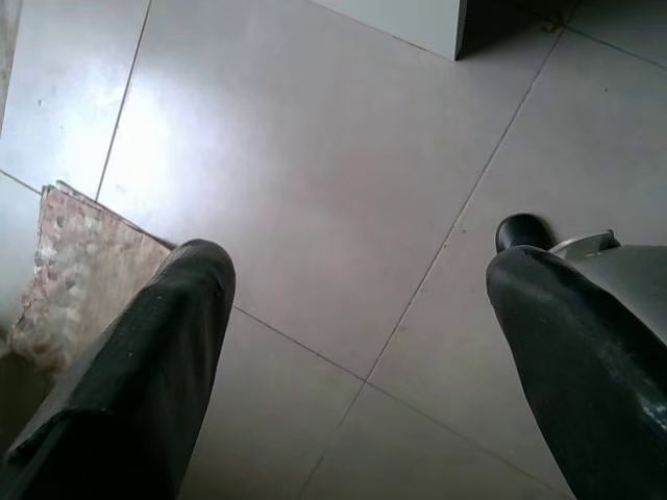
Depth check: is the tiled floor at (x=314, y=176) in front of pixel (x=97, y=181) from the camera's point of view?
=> Yes.
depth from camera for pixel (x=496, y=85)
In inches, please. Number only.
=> 22.4
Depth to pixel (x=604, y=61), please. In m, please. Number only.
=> 0.536
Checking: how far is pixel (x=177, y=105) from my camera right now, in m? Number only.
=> 0.683
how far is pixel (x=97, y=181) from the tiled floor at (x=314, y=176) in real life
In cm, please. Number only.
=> 40.6
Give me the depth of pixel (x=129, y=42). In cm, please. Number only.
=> 68.6
